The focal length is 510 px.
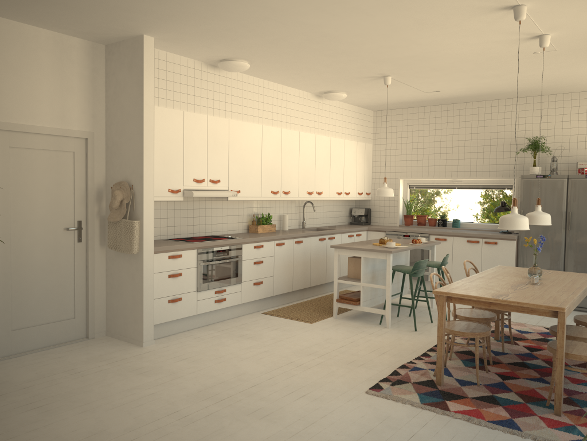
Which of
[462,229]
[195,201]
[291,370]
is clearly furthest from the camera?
[462,229]

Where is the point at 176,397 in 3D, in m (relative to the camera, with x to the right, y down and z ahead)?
(-0.84, 1.29, 3.65)

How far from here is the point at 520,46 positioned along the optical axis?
4859 millimetres

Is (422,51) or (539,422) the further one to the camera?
(422,51)

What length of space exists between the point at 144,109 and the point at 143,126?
154mm

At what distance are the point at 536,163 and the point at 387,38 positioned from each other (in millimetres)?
3795

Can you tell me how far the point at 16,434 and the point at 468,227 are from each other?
674 centimetres

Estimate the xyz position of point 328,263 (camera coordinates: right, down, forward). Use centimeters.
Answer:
(51, 69, 742)

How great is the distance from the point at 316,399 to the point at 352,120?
5.48 m

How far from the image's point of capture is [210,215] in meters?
6.26

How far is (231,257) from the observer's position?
5767mm

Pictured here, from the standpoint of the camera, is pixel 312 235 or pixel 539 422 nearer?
pixel 539 422

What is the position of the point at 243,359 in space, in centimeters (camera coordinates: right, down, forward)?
(-44, 126, 450)

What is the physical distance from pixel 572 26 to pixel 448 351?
3017mm

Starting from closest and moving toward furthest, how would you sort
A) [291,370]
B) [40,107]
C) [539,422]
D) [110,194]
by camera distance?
[539,422] → [291,370] → [40,107] → [110,194]

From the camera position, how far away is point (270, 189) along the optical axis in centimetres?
663

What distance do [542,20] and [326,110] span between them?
3.81 m

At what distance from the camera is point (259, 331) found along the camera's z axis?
5.39m

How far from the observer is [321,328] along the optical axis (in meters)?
5.57

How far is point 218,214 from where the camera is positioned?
20.9 ft

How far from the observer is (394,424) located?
3.28 metres

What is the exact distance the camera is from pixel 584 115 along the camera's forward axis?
688 cm
